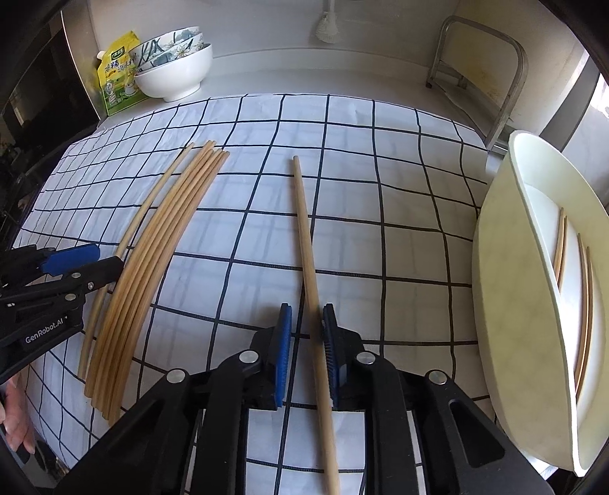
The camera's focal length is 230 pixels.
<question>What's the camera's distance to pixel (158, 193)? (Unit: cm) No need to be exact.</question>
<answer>17 cm</answer>
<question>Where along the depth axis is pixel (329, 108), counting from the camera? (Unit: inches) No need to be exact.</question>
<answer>8 in</answer>
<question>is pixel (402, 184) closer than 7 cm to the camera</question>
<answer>no</answer>
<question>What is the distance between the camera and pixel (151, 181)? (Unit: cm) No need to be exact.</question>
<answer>18 cm</answer>
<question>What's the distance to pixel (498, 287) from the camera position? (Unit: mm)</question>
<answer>89 mm</answer>
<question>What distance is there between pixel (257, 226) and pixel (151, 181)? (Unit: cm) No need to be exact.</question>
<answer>13 cm</answer>
